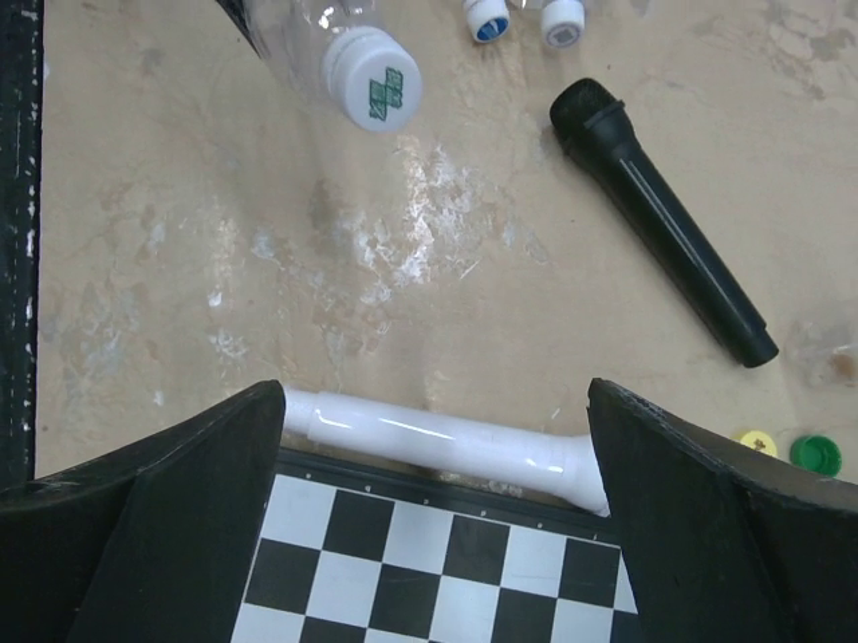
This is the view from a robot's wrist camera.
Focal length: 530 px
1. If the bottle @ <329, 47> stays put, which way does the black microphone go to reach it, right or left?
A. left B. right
A
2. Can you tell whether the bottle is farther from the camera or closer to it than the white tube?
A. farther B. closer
B
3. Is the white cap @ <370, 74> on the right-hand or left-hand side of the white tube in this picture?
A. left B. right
A
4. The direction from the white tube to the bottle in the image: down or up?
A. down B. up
B
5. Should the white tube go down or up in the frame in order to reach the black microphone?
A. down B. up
B
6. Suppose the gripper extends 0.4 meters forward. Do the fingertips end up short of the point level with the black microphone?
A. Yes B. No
B
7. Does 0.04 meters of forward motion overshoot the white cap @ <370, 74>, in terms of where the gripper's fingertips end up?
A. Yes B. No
B
